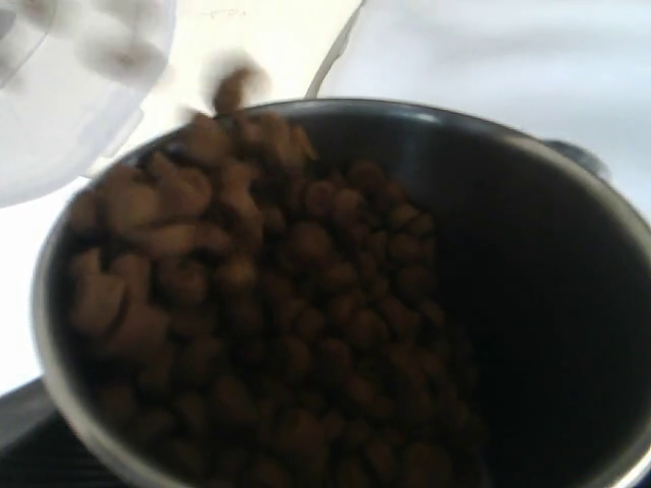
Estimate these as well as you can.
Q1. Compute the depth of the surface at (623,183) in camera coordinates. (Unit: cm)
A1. The camera is separated from the surface at (623,183) by 40.6 centimetres.

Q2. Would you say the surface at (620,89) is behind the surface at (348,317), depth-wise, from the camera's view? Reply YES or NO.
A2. YES

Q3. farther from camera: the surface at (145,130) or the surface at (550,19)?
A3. Checking the surface at (145,130) against the surface at (550,19), the farther from the camera turns out to be the surface at (550,19).

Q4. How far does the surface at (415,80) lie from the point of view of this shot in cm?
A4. Along the camera's viewing axis, the surface at (415,80) is 49.9 centimetres out.

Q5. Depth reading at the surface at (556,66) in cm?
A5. The camera is separated from the surface at (556,66) by 45.8 centimetres.

